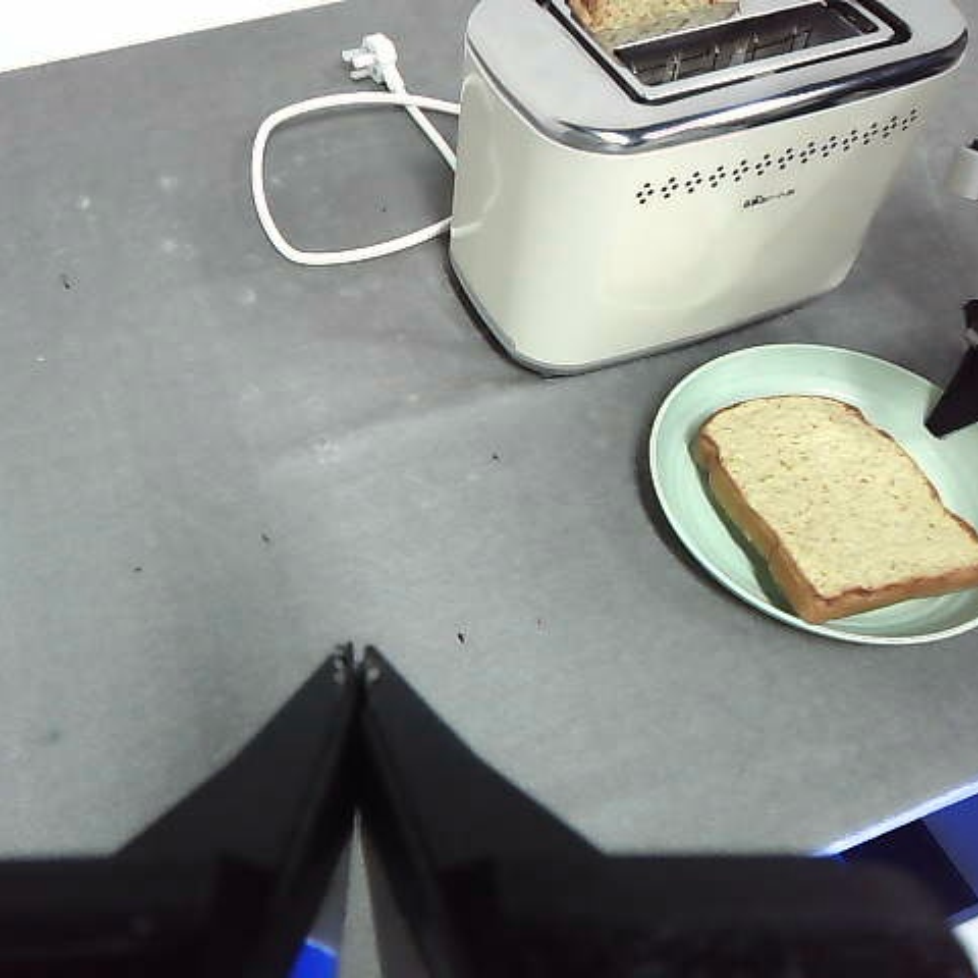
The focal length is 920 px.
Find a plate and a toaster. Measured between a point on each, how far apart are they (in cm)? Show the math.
Plate: pixel (687, 418), depth ≈ 54.3 cm
Toaster: pixel (687, 184), depth ≈ 46.2 cm
Difference across the image ≈ 11.4 cm
Depth difference = 54.3 − 46.2 = 8.1 cm
Straight-line distance = √(difference across the image² + depth difference²) = √(11.4² + 8.1²) = 14.0 cm
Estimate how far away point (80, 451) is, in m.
0.565
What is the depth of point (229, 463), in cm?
55.5
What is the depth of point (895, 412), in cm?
54.1
